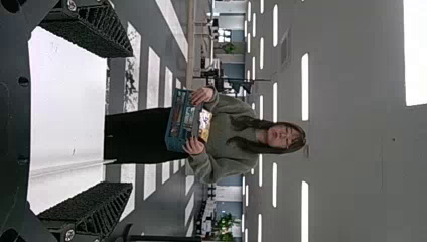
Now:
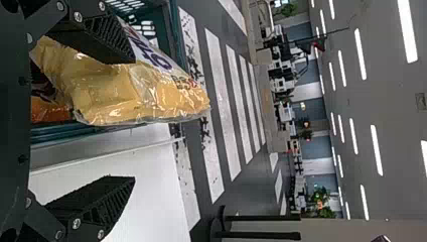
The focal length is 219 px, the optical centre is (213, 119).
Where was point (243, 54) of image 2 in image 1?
[180, 78]
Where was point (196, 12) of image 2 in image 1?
[144, 31]
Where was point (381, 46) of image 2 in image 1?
[289, 102]
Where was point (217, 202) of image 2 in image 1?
[124, 219]
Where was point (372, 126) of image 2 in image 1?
[274, 164]
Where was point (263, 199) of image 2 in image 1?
[171, 220]
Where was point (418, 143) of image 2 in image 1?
[300, 183]
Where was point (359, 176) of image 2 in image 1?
[259, 207]
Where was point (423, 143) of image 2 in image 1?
[303, 183]
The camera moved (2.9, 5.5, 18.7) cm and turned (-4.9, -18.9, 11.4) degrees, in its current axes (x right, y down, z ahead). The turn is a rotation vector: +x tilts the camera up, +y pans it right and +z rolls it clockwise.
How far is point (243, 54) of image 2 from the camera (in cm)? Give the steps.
Same point in image 1: (180, 78)
Lens distortion: small
Corrected for the turn = (180, 78) rotated by (4.9, 18.9, -11.4) degrees = (243, 59)
Parallax in y = 59 − 54 = 5 px, too small to triangulate
Depth ≈ 527.6 cm
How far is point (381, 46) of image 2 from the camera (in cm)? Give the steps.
Same point in image 1: (289, 102)
Lens distortion: small
Corrected for the turn = (289, 102) rotated by (4.9, 18.9, -11.4) degrees = (377, 52)
Parallax in y = 52 − 46 = 6 px, too small to triangulate
Depth ≈ 419.1 cm
